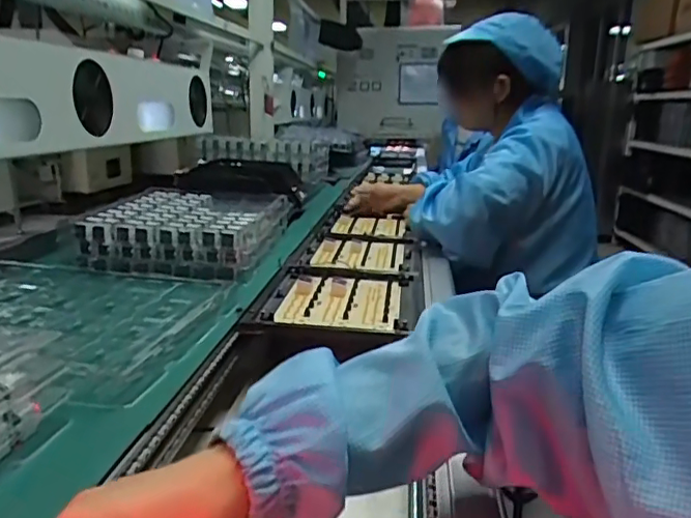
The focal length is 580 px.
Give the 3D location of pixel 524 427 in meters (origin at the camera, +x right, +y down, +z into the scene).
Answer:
(0.103, 0.097, 0.333)

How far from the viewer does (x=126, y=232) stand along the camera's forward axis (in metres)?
0.889

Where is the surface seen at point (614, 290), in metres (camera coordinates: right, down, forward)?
(0.140, 0.016, 0.302)

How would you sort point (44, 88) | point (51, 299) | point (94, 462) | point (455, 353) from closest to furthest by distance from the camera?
1. point (455, 353)
2. point (94, 462)
3. point (51, 299)
4. point (44, 88)

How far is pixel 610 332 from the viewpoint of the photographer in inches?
11.70

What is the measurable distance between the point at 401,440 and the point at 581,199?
1000mm

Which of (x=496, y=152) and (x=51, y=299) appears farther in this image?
(x=496, y=152)

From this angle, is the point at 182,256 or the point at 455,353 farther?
the point at 182,256

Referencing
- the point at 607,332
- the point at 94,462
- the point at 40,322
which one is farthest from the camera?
the point at 40,322

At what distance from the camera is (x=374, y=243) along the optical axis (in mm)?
1213

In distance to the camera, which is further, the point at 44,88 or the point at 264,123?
the point at 264,123

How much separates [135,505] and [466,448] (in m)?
0.184

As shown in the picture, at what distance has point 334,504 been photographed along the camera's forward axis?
297 mm

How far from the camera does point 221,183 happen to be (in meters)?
1.226

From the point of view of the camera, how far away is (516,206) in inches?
43.18

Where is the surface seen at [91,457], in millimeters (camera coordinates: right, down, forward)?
(-208, 163, 476)

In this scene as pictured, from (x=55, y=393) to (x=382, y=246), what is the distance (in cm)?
79.6

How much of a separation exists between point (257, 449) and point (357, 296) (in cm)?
57.9

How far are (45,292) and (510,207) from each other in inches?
31.08

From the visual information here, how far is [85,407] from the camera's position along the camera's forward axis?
0.507 m

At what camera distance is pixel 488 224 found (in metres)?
1.079

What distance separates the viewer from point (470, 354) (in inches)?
13.48

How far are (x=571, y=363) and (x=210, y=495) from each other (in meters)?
0.193
